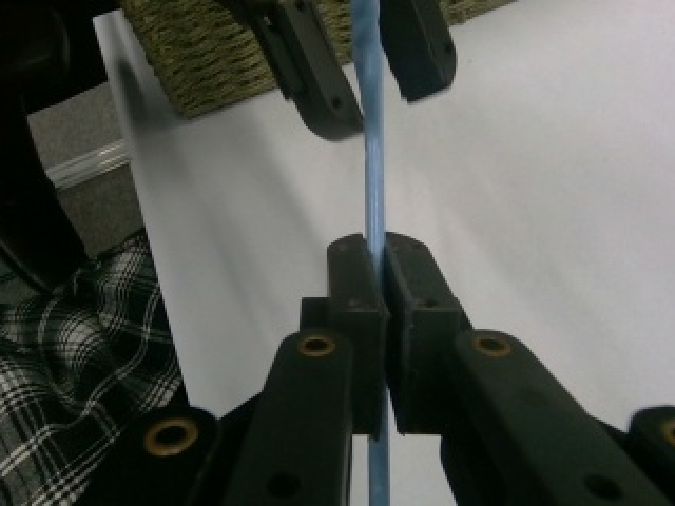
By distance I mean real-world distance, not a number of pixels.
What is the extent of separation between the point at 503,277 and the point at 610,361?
6.8 centimetres

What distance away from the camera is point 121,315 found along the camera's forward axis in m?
0.360

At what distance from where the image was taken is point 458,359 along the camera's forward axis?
0.070 meters

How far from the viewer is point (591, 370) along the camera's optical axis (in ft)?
0.769

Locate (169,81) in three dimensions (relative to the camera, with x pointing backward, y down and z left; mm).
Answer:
(-318, -120, 117)

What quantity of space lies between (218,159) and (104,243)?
34.52 inches

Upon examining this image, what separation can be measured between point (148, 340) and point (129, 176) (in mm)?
934

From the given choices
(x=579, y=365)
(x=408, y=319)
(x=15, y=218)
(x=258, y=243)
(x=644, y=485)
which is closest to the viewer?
(x=644, y=485)

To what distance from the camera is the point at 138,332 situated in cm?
35.2

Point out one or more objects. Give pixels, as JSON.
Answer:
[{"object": "blue hanger", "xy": [372, 135]}]

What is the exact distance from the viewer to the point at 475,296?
26.0 centimetres

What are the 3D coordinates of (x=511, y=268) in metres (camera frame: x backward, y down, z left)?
(-0.266, 0.009, -0.100)

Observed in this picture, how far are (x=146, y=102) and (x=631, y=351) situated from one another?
372 mm

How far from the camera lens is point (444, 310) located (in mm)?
76

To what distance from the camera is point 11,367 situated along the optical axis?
0.875 ft

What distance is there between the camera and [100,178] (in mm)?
1168

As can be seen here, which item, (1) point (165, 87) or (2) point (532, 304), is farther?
(1) point (165, 87)

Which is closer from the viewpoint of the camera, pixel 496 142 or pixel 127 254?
pixel 496 142
